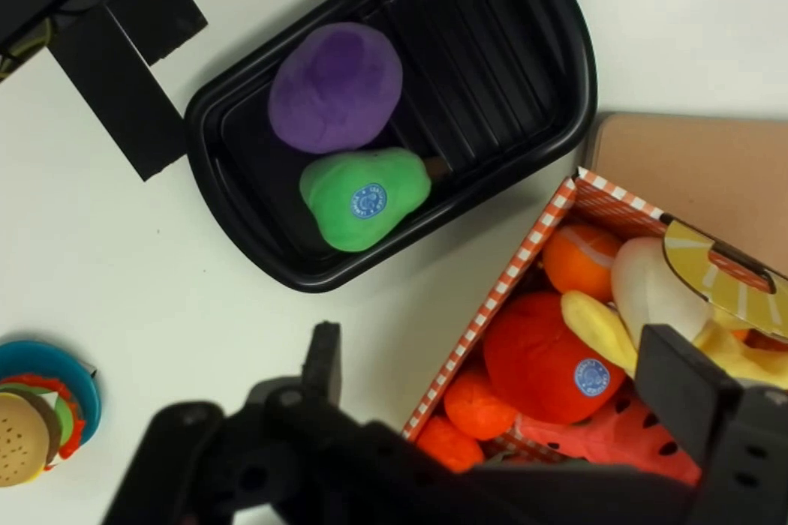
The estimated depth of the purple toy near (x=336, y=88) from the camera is 30.4 centimeters.
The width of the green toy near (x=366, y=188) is 7.4 centimeters.
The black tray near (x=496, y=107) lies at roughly 35.9 centimeters from the camera.
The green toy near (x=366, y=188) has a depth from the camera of 32.6 centimeters.
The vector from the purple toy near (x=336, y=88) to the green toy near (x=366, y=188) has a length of 5.8 centimeters.
